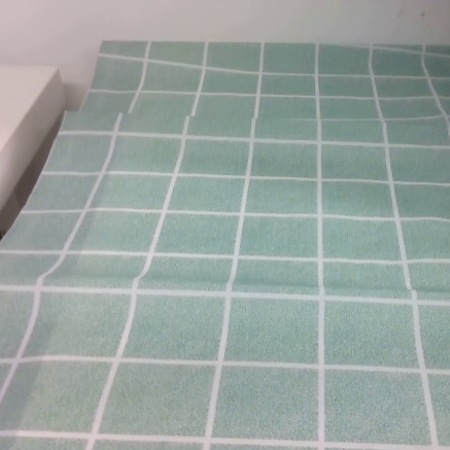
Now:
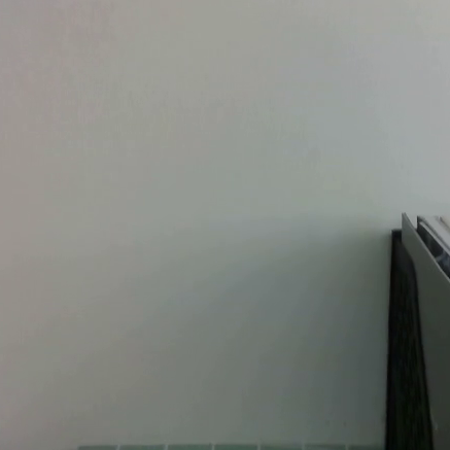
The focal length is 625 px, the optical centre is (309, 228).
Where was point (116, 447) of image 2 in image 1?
[147, 43]
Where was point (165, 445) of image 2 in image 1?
[205, 42]
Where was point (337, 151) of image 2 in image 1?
out of view
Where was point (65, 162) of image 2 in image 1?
out of view
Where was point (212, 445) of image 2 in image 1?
[261, 43]
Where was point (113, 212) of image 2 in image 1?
out of view
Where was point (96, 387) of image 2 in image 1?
out of view
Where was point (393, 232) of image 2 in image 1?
out of view
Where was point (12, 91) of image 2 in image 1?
out of view
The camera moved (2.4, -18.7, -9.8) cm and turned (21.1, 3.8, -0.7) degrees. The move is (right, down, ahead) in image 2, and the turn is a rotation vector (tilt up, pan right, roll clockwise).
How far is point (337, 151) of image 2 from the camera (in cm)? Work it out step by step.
In image 1: out of view, so can't triangulate
Depth ≈ 60.1 cm
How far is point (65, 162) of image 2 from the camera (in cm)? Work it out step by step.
In image 1: out of view, so can't triangulate
Depth ≈ 58.4 cm
